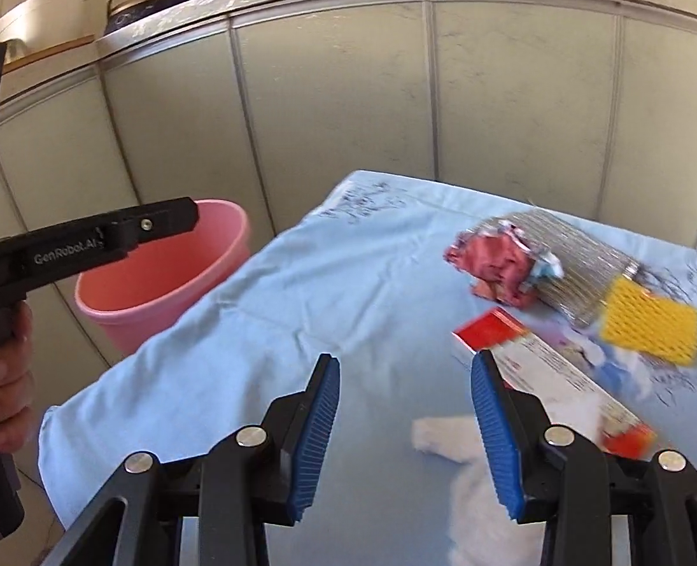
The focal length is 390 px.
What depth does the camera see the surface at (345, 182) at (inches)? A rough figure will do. 18 inches.
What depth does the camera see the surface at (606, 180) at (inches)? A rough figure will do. 29 inches.
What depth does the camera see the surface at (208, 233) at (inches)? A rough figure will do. 19 inches.
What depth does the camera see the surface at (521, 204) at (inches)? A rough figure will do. 14 inches.
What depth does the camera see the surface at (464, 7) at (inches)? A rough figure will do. 22 inches.
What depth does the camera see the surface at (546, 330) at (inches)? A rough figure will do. 10 inches.
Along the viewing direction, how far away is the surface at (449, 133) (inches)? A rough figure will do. 29 inches.
